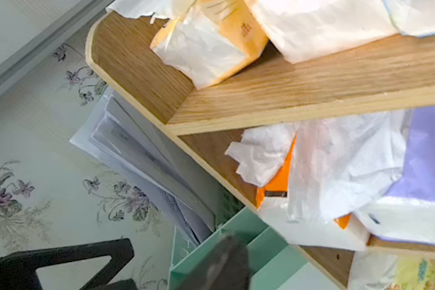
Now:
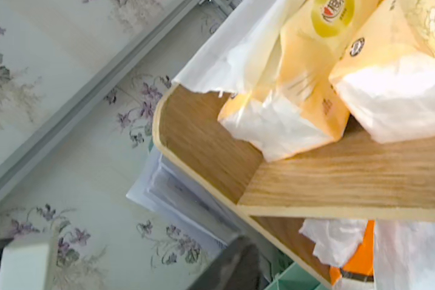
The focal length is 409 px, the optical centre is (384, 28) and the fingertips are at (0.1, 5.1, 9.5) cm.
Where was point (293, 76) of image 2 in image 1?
out of view
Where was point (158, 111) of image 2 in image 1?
[91, 33]
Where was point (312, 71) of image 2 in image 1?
out of view
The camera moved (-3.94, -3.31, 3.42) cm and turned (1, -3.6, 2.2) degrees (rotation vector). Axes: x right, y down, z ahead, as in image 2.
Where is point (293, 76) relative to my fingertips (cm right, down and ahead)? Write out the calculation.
In image 1: out of view, so can't triangulate
Depth by eye: about 23.0 cm
Right of the camera: about -5.1 cm
Down from the camera: about 2.5 cm
Offset = (right, down, depth) - fingertips = (-5.1, 2.5, 23.0) - (0.1, 5.1, 9.5) = (-5.2, -2.6, 13.5) cm
Between the fingers? no
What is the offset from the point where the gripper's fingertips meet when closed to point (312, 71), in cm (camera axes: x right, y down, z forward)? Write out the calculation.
In image 1: out of view, so can't triangulate
Depth by eye: about 23.6 cm
Right of the camera: about -4.1 cm
Down from the camera: about 2.3 cm
Offset = (right, down, depth) - fingertips = (-4.1, 2.3, 23.6) - (0.1, 5.1, 9.5) = (-4.2, -2.8, 14.1) cm
Between the fingers? no
